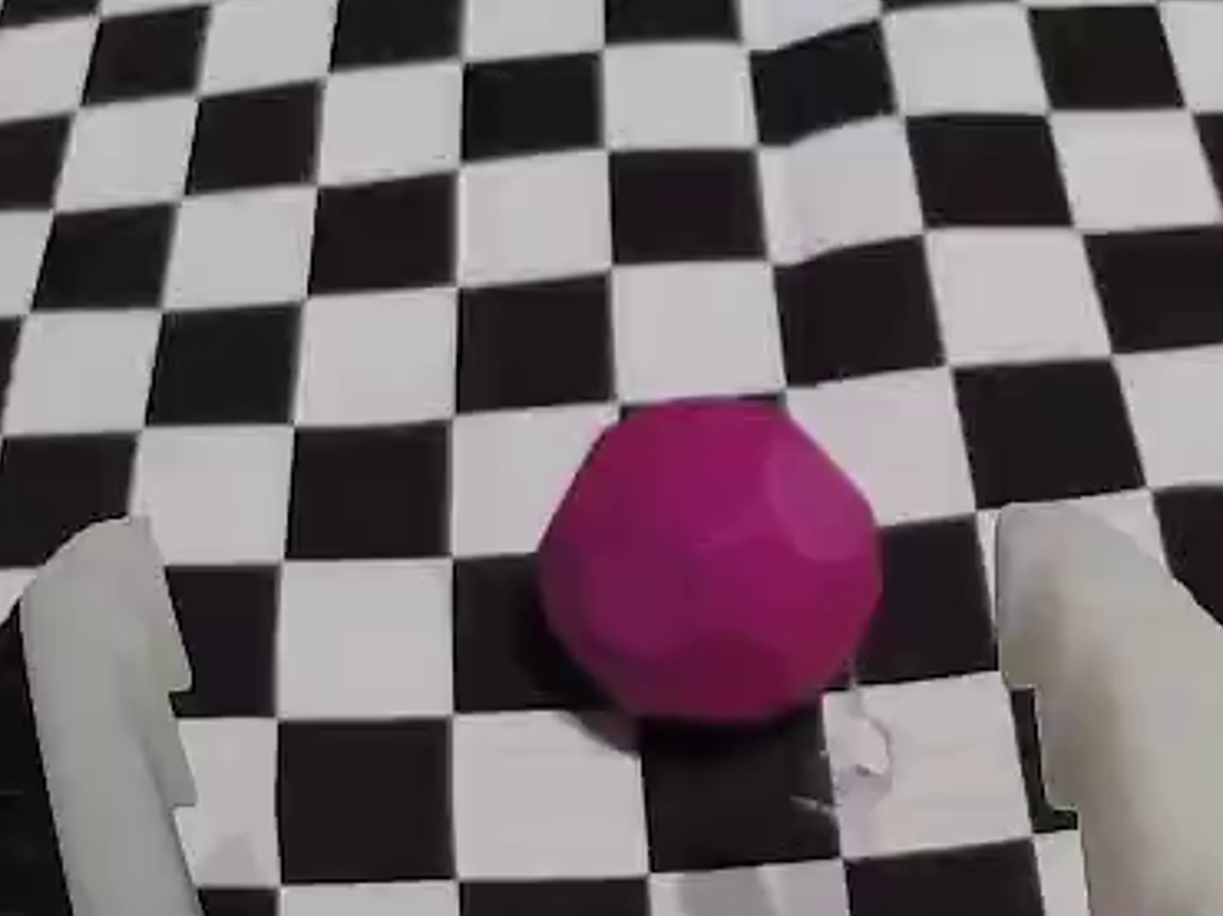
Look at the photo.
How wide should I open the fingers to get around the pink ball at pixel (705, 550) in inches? 1.3 in.
